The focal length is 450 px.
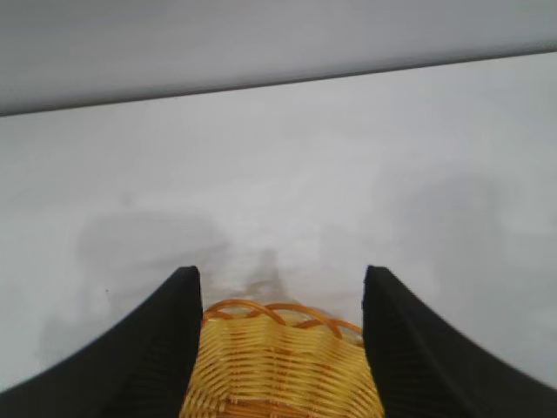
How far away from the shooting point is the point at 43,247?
10.46 inches

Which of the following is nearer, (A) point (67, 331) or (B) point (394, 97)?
(A) point (67, 331)

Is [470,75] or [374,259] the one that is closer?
[374,259]

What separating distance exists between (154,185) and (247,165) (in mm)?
62

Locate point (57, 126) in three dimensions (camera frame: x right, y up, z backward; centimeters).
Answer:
(-15.0, 4.7, -29.9)

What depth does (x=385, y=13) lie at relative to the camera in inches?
13.53

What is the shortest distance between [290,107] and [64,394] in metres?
0.272

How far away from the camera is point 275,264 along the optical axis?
0.277m

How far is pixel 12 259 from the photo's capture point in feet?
0.859

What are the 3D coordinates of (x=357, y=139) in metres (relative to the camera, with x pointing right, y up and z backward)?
(0.051, 0.040, -0.314)

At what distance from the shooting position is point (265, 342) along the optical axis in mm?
260

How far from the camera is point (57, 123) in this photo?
299 millimetres

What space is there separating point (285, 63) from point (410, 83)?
10.6cm

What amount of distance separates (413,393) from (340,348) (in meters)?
0.186

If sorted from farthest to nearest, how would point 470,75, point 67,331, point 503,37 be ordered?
point 503,37
point 470,75
point 67,331

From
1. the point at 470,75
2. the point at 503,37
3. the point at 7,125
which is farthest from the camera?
the point at 503,37

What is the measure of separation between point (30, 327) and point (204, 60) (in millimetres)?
224

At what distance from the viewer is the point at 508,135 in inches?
12.94

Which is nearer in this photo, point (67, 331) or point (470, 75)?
point (67, 331)

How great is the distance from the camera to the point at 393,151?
1.032 ft

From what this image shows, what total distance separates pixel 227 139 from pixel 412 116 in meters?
0.134

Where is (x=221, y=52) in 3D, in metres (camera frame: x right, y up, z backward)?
(-0.049, 0.114, -0.353)

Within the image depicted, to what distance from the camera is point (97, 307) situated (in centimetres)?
25.7
